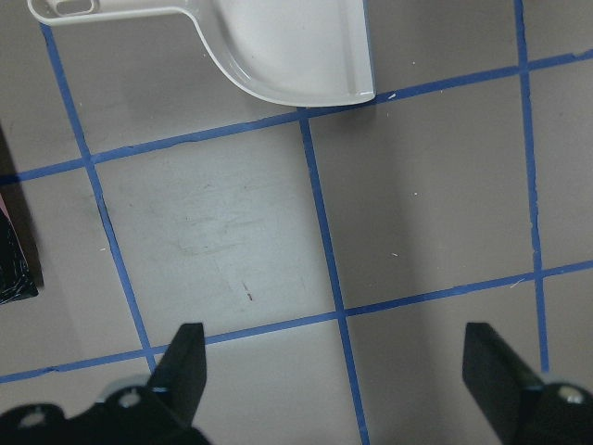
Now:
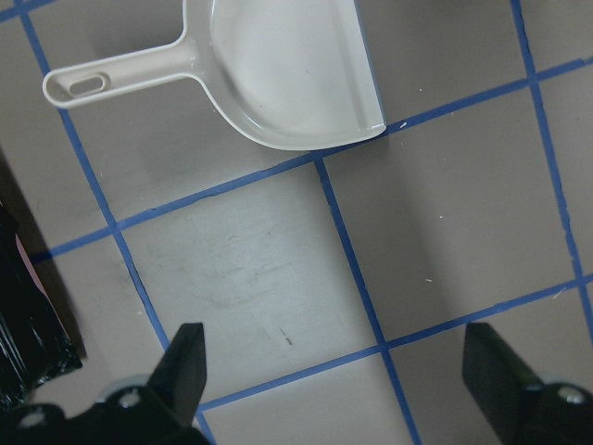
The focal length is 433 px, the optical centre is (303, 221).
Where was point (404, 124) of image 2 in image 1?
[393, 96]
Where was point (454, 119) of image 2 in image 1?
[442, 98]
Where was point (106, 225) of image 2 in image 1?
[79, 157]
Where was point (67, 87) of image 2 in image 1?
[53, 4]
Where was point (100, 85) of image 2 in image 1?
[88, 8]
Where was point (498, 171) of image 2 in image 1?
[476, 157]
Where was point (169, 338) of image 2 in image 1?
[131, 279]
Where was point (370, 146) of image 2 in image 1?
[356, 113]
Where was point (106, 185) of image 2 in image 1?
[83, 115]
